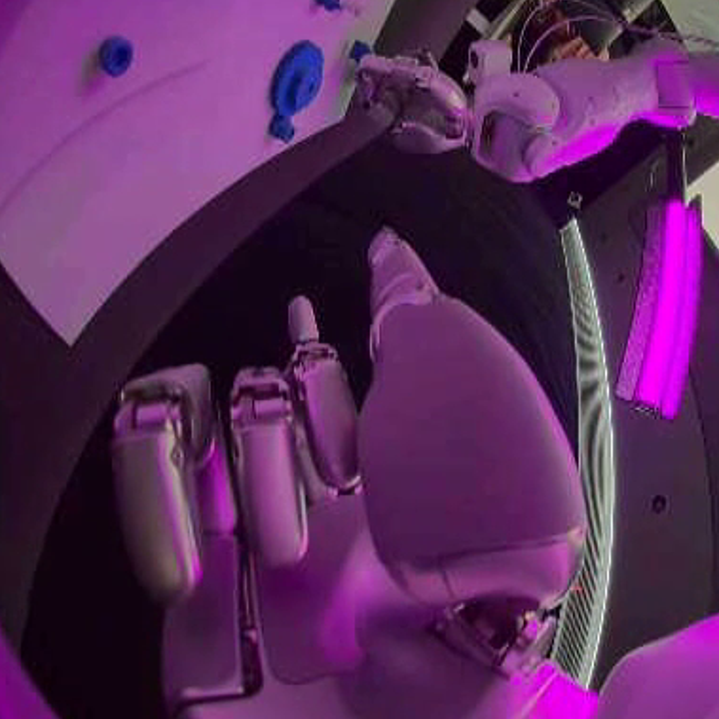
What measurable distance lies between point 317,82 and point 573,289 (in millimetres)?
2110

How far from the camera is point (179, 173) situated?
0.146m

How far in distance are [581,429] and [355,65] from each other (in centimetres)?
163.3

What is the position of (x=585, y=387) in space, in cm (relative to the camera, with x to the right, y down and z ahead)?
(133.2, 15.6, 114.3)

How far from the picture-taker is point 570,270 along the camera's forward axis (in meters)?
1.567

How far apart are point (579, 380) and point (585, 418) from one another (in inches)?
8.25

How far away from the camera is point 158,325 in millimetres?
237

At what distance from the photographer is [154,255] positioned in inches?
7.04

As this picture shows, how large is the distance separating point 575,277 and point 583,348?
565 millimetres

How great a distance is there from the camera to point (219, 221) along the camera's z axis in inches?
9.60

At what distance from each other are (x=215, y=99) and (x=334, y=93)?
190 mm

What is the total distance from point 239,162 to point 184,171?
0.067 m

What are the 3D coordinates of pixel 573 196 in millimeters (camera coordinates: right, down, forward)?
(2002, -1216, 1660)

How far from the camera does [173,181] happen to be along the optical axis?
0.145m

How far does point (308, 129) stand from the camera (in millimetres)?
271

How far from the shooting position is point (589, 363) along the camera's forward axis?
1.171m

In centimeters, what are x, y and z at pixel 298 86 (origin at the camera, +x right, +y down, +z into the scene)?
(-5.7, -18.9, 16.9)

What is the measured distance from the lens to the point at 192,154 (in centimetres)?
14.5
